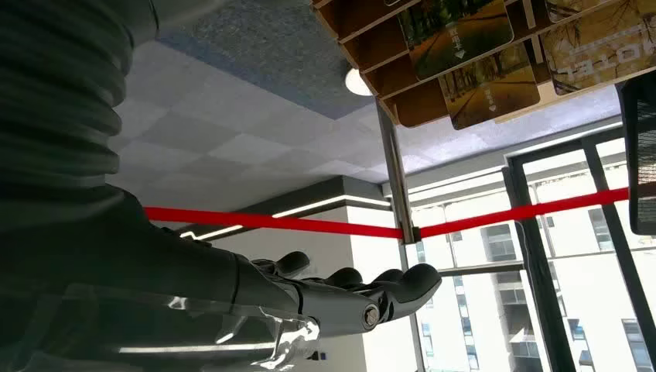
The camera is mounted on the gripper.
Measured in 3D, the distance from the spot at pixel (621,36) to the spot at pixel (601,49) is 0.010 meters.
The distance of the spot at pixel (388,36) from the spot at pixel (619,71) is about 0.130 meters.
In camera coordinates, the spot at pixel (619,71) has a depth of 0.182 meters.
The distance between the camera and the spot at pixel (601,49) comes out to 0.185 meters.
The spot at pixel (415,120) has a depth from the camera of 0.252 meters.
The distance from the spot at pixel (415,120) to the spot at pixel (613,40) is 0.119 meters.
